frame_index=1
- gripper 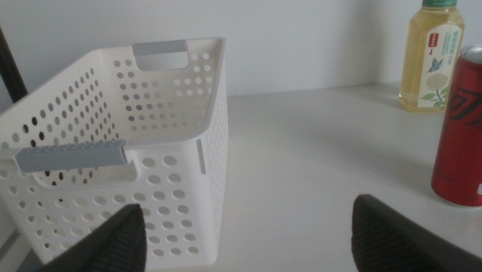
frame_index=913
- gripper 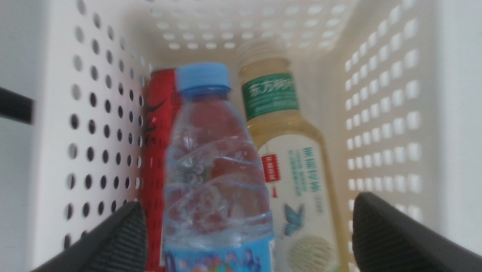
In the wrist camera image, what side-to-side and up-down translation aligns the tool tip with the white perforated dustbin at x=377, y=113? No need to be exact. 9 centimeters right, 0 centimeters up.
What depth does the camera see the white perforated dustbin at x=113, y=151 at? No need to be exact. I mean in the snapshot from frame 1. 23 centimeters.
